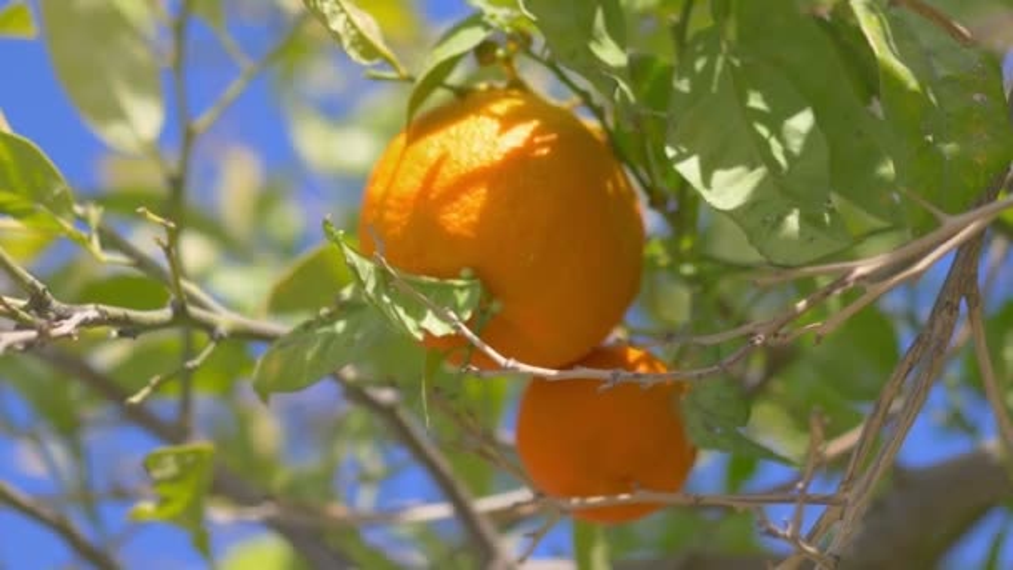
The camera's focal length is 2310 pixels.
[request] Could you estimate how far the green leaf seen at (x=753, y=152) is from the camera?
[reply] 61.6 cm
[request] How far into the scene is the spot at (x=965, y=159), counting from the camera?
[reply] 59.7 cm
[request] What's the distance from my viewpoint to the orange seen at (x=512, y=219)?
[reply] 63.3 cm
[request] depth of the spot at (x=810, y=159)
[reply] 61.1 cm
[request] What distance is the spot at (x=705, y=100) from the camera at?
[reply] 63.1 cm
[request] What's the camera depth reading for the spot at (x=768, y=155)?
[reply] 61.5 cm
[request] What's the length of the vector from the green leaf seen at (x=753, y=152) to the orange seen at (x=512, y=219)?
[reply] 6.9 cm
